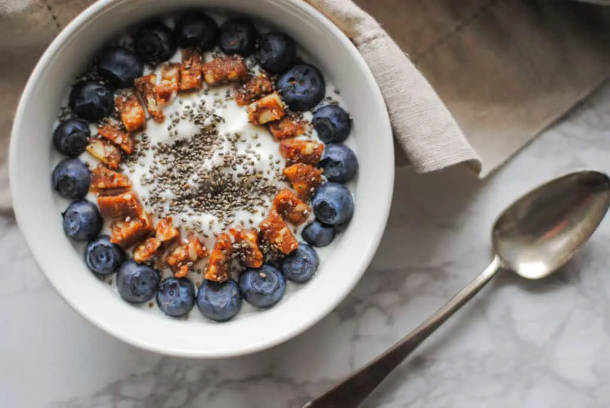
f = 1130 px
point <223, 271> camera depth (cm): 40
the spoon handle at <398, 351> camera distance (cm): 43
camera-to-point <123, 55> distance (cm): 40
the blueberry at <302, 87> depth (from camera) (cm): 40
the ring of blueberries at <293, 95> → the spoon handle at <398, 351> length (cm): 11
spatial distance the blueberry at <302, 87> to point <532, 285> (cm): 13
